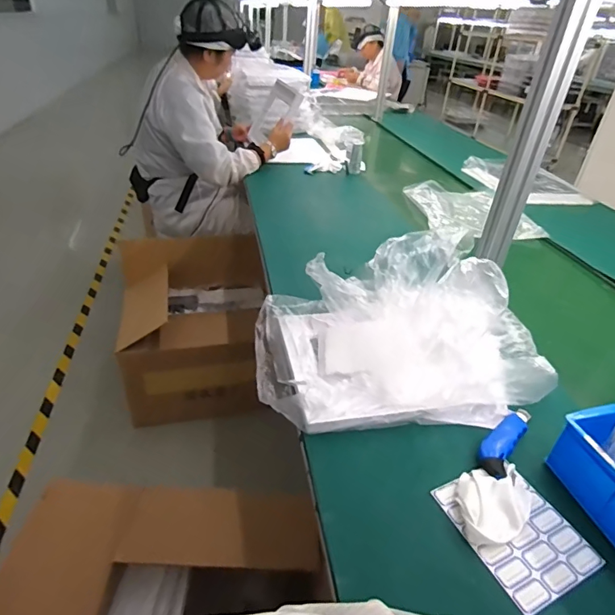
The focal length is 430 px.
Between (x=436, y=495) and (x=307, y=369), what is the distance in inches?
10.36

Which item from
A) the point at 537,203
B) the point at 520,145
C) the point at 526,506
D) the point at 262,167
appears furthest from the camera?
the point at 262,167

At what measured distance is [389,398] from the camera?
0.653m

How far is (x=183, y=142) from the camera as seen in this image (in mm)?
1538

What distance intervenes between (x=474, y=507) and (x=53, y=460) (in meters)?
1.394

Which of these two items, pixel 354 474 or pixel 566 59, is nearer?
pixel 354 474

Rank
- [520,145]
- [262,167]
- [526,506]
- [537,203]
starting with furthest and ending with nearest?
[262,167] → [537,203] → [520,145] → [526,506]

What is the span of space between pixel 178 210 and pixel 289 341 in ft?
3.928

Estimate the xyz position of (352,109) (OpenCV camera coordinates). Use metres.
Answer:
(0.261, -1.157, 2.532)

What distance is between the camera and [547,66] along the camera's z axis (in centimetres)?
64.7

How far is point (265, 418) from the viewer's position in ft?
4.931

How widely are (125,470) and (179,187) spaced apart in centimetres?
106.4

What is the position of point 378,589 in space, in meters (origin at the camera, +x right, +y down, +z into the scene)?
(0.073, 0.291, 0.448)

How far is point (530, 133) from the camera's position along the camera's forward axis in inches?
27.54

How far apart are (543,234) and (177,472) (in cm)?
139.3

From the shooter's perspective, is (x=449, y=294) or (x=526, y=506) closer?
(x=526, y=506)

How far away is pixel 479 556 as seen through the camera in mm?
487

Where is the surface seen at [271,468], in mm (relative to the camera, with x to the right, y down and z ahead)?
(-125, 560, 1508)

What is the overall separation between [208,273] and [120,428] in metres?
0.641

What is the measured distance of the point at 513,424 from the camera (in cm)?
62.8

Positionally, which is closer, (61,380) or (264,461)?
(264,461)

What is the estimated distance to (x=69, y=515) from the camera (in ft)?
2.891

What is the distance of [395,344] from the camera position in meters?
0.712
